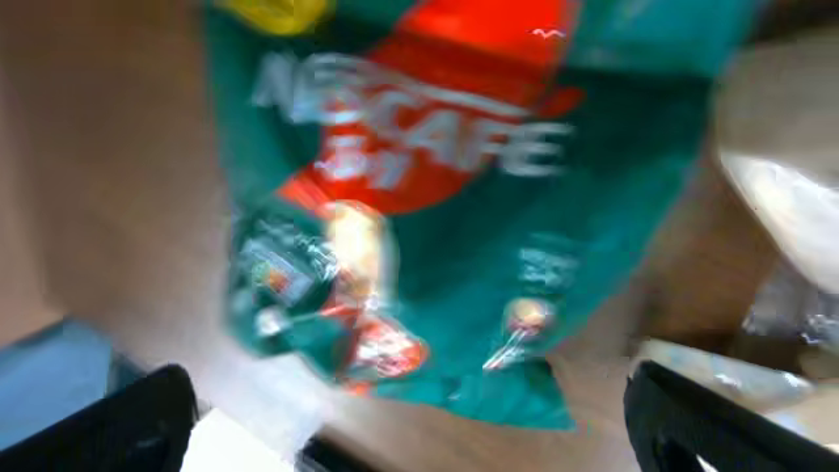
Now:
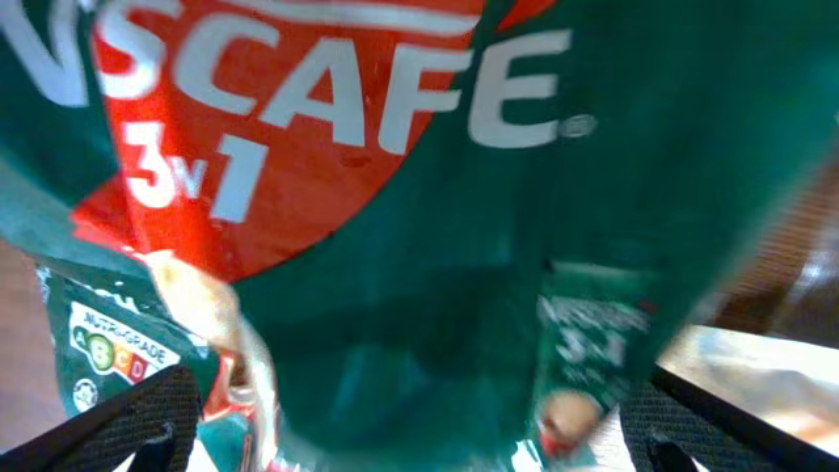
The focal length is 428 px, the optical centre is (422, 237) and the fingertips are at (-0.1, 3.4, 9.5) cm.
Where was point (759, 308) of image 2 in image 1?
[718, 340]
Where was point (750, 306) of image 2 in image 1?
[711, 337]
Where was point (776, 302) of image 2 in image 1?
[729, 339]
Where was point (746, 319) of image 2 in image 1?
[708, 345]
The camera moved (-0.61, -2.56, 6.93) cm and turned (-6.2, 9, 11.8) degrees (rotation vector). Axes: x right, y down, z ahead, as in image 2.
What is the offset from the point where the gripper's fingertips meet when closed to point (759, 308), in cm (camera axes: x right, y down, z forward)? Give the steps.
Same point in image 1: (718, 340)
Lens distortion: small
Without the rotation = (718, 340) rotated by (6.2, -9, -11.8) degrees = (634, 236)
Parallax in x = 634 - 759 = -125 px
Pixels from centre = 634 - 422 = 212 px
Depth = (focal length · move right - pixels from centre · move ahead) / parallax = (428 · (-0.61) - 212 · 6.93) / (-125) = (-261.08 - 1469.16) / (-125) = -1730.24 / (-125) = 13.8 cm
Right of the camera ≈ 11.1 cm
Down from the camera ≈ 2.3 cm
Offset = (right, down, depth) - fingertips = (11.1, 2.3, 13.8) - (-0.1, 3.4, 9.5) = (11.2, -1.1, 4.3) cm
If I closed now, would that point be between the fingertips? no
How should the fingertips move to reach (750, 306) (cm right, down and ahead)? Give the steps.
Same point in image 1: (711, 337)
Lens distortion: small
Without the rotation = (711, 337) rotated by (6.2, -9, -11.8) degrees = (628, 235)
Parallax in x = 628 - 750 = -122 px
Pixels from centre = 628 - 422 = 206 px
Depth = (focal length · move right - pixels from centre · move ahead) / parallax = (428 · (-0.61) - 206 · 6.93) / (-122) = (-261.08 - 1427.58) / (-122) = -1688.66 / (-122) = 13.8 cm
Right of the camera ≈ 10.7 cm
Down from the camera ≈ 2.3 cm
Offset = (right, down, depth) - fingertips = (10.7, 2.3, 13.8) - (-0.1, 3.4, 9.5) = (10.8, -1.1, 4.3) cm
If I closed now, would that point be between the fingertips? no
